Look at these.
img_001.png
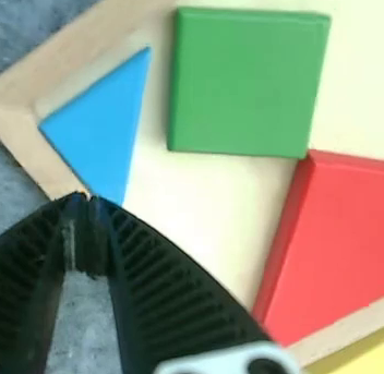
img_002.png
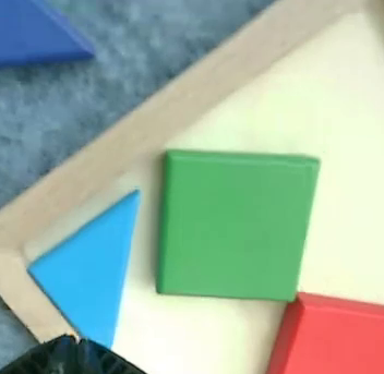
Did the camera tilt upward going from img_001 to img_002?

yes

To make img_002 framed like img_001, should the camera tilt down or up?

down

